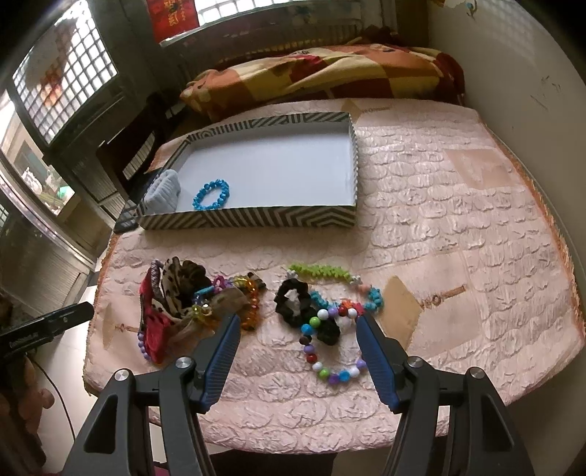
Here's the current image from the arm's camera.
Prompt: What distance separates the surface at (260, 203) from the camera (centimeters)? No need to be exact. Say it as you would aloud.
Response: twenty-eight centimetres

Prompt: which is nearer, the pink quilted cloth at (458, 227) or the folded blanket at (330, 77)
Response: the pink quilted cloth

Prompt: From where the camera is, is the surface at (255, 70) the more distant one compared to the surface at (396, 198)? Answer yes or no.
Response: yes

